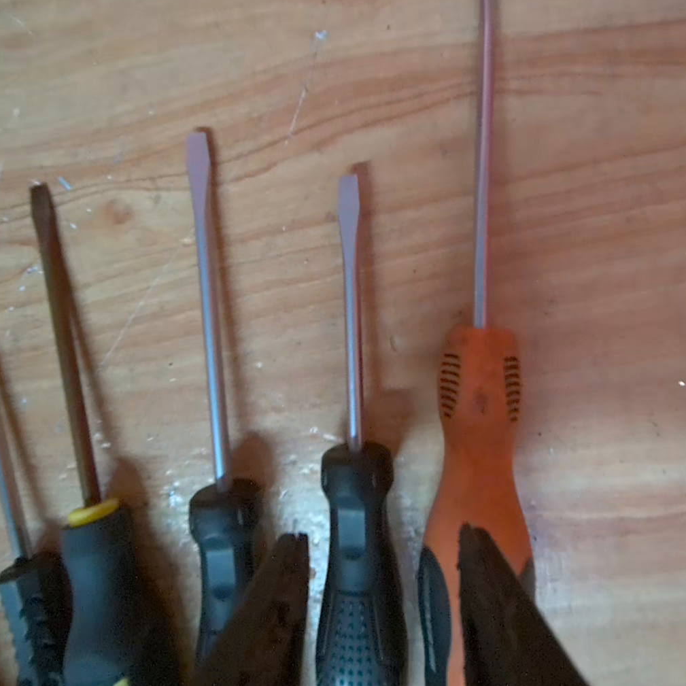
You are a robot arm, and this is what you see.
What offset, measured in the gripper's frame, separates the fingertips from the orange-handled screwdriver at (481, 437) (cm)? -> right by 2.4, up by 0.7 and forward by 2.7
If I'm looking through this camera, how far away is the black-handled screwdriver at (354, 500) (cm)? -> 12.2
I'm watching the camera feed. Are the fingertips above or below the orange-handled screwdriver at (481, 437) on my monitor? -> below
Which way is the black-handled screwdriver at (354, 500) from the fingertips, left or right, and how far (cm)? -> left by 0.9
